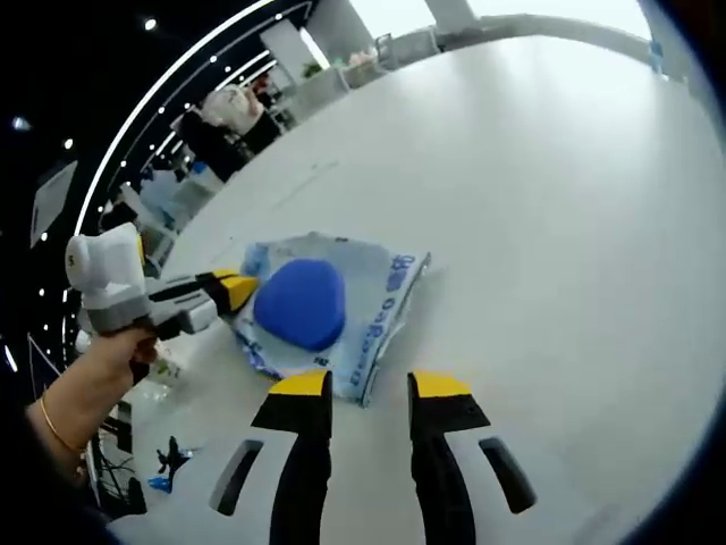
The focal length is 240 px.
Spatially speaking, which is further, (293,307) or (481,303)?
(293,307)

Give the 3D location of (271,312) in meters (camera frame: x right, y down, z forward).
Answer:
(-0.082, 0.038, 0.192)

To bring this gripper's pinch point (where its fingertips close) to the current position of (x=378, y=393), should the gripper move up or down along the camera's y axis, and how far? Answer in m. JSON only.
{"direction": "down", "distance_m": 0.019}

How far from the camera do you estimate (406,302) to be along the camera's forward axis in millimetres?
143

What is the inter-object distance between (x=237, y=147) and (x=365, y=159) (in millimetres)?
2539

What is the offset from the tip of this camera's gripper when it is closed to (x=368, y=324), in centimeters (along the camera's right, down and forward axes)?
(-1.1, -2.1, 1.7)

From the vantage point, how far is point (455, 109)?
293 mm

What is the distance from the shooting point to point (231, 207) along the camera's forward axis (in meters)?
0.522

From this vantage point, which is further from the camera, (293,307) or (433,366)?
(293,307)

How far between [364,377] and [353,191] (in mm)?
208

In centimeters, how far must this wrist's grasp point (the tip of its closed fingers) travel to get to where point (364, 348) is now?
1.8

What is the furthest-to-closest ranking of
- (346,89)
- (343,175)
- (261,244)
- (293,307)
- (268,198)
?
(346,89) > (268,198) > (343,175) > (261,244) > (293,307)

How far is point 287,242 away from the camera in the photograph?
233mm

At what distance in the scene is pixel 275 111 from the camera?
222.4 centimetres

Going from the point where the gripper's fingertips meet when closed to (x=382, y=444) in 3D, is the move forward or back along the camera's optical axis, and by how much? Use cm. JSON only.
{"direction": "back", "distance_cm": 1.8}

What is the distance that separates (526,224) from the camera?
0.143 metres

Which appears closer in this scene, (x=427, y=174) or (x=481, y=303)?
(x=481, y=303)

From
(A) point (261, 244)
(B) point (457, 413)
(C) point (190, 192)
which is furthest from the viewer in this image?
(C) point (190, 192)

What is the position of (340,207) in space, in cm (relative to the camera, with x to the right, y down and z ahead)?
(-3.0, -6.8, 26.3)

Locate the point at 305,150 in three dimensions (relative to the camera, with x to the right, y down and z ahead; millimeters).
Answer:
(-138, -262, 479)

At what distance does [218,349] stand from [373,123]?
44.0 centimetres

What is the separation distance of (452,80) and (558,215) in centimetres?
47.0

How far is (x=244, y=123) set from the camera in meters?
1.752

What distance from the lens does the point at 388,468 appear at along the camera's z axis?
0.324ft

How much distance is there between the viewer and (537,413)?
81 mm

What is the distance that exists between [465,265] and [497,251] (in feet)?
0.080

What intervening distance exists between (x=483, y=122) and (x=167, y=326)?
0.404 meters
